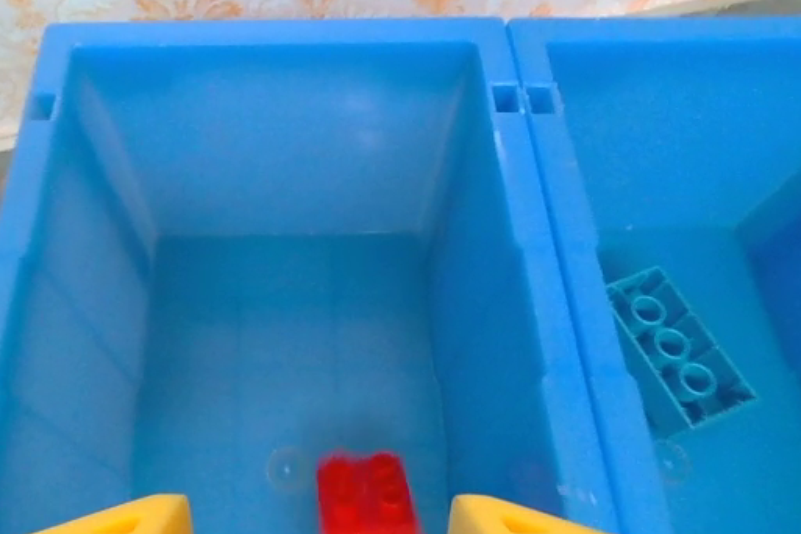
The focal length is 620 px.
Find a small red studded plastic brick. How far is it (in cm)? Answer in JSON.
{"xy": [370, 530], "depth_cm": 20.8}
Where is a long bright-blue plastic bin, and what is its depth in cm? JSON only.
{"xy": [272, 35], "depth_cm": 19.7}
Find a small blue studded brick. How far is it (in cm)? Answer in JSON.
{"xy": [678, 366], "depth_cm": 24.3}
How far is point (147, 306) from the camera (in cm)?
27.1
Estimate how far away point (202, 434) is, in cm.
24.9
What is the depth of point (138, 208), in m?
0.259
